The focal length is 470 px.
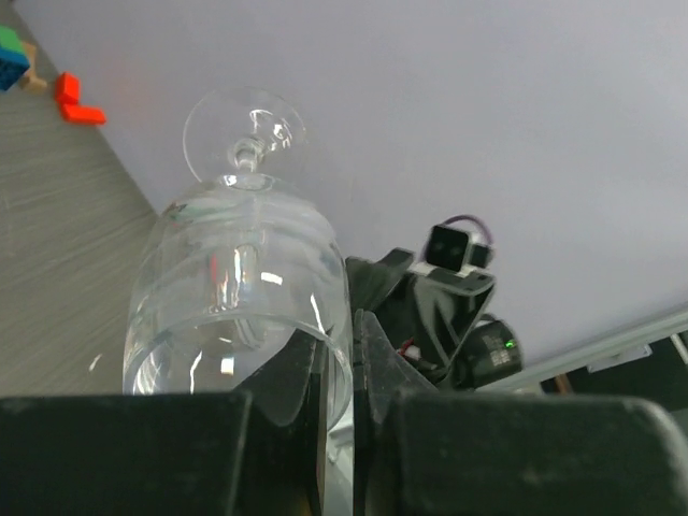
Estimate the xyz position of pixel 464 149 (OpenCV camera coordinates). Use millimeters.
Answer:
(188, -168, 724)

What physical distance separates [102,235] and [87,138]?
0.189 metres

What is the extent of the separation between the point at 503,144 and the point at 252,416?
74.0 cm

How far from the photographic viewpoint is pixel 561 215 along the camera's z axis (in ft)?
2.395

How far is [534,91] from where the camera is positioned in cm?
67.6

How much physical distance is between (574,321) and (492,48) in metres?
0.462

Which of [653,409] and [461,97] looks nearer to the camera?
[653,409]

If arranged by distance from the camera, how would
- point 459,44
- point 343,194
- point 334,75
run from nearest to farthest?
point 459,44 → point 334,75 → point 343,194

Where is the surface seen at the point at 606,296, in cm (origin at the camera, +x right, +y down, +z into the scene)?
(43.3, 6.3, 76.0)

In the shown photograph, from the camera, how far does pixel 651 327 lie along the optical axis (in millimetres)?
753

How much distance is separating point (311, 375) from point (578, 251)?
75.8cm

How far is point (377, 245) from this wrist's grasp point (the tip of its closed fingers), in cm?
65.5

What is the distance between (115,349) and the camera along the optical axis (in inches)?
24.93

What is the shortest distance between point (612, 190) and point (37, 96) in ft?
2.944

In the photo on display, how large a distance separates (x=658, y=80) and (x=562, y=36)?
146 millimetres

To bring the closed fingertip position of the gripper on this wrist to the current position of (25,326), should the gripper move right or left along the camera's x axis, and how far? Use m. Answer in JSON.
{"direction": "left", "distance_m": 0.373}

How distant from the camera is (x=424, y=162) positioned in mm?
742

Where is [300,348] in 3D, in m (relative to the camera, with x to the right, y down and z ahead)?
(-0.010, 0.020, 0.104)

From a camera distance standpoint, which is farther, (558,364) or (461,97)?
(558,364)

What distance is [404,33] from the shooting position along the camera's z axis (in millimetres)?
683

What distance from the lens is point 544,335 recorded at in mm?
802

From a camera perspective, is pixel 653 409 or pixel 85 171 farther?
pixel 85 171

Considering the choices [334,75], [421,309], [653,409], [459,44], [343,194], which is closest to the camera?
[653,409]

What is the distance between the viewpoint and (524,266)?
76.9 cm

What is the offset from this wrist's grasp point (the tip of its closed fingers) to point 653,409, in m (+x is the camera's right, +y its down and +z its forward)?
(0.026, -0.008, -0.116)

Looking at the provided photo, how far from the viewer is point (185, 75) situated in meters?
0.765

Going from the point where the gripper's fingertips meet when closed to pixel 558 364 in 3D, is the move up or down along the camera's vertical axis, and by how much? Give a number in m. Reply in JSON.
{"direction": "down", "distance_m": 0.166}
